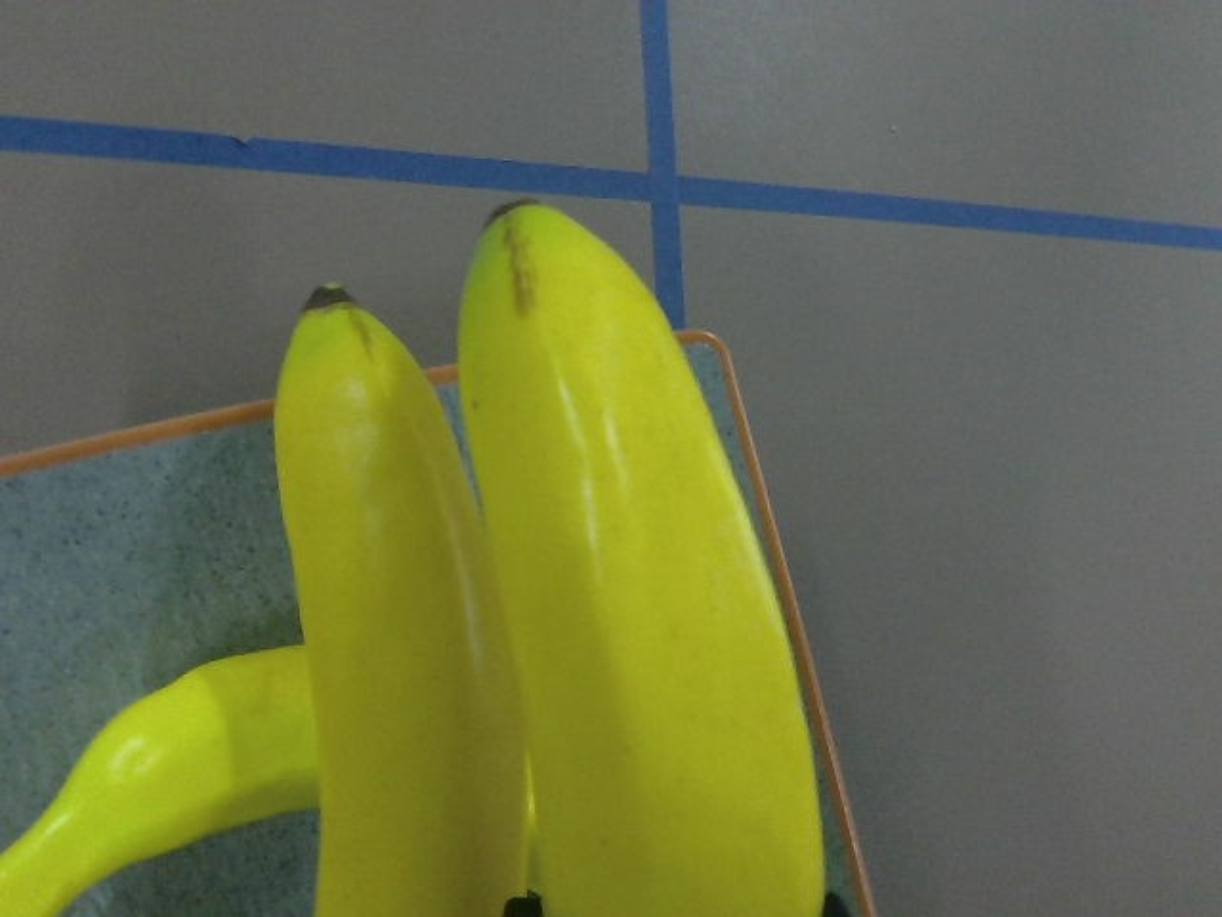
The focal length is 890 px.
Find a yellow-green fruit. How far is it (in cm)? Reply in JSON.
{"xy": [669, 734], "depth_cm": 11.2}
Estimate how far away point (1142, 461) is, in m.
0.361
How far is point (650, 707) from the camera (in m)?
0.113
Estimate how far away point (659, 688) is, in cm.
11.3
